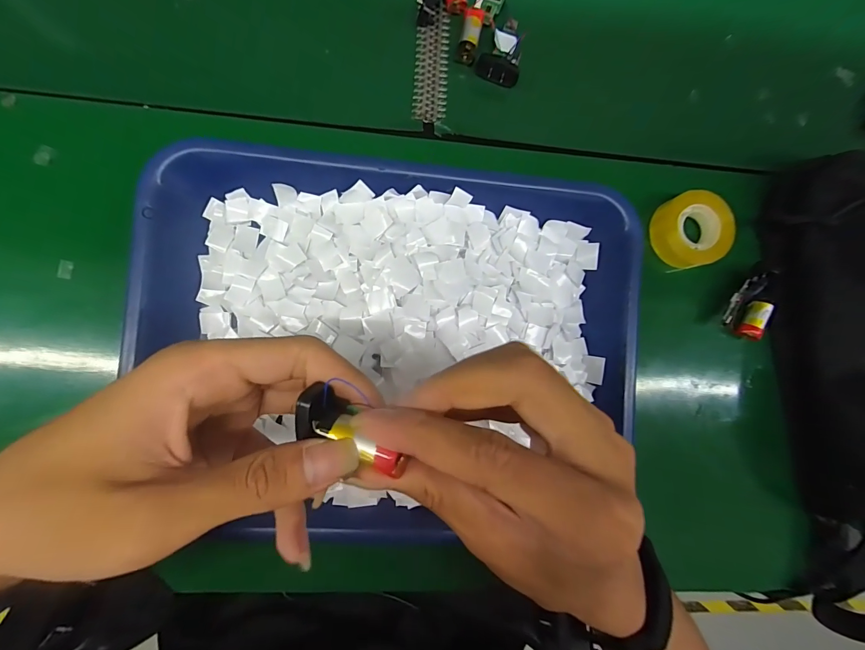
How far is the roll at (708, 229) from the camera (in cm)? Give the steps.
Edge pixels: (648, 229), (735, 229)
Actual size ≈ 6.9 cm
Apparent size = 735 − 648 = 87 px
Focal length ≈ 370 px
Depth = focal length × actual size / apparent size = 370 × 6.9 / 87 = 29.3 cm
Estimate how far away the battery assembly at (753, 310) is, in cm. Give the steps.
Edge pixels: (767, 271), (737, 337)
Actual size ≈ 5.7 cm
Apparent size = √((767 − 737)² + (337 − 271)²) = 72 px
Depth = focal length × actual size / apparent size = 370 × 5.7 / 72 = 29.3 cm
